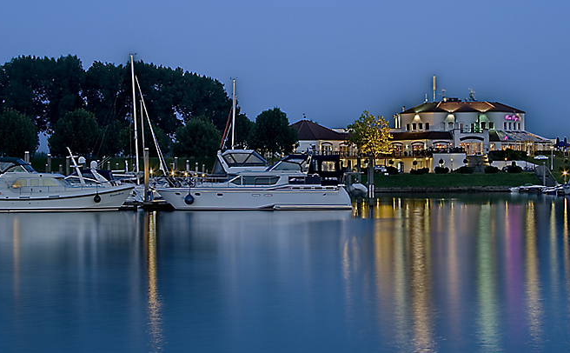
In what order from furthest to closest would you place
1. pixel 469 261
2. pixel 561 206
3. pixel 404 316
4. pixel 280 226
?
1. pixel 561 206
2. pixel 280 226
3. pixel 469 261
4. pixel 404 316

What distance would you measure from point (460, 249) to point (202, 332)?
52.6ft

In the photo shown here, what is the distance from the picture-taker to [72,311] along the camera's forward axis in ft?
64.6

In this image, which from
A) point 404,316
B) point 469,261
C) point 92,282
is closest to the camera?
point 404,316

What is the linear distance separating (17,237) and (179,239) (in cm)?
610

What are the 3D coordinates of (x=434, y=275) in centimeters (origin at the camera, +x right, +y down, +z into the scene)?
(406, 267, 2515)

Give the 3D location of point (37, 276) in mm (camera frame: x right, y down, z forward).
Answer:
(-6571, 2641, 25116)

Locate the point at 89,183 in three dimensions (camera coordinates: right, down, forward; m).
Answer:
(-11.26, 0.36, 53.98)

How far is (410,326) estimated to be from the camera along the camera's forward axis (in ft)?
58.3

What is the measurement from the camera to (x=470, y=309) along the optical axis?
19.7m

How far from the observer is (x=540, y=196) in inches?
3054

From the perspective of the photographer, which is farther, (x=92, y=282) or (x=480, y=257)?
(x=480, y=257)

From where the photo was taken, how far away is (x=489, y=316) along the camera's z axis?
18787 mm

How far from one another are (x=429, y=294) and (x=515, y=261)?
25.1 feet

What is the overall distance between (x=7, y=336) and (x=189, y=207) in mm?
32745

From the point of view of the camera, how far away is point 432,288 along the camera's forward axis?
22716mm

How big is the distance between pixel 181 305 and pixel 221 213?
91.9 ft

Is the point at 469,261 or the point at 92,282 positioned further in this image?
the point at 469,261

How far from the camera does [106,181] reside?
54216mm

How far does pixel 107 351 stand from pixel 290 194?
34.3 m

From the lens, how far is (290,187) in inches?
1967

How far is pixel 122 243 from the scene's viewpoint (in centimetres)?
3327

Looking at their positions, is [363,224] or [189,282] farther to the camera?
[363,224]
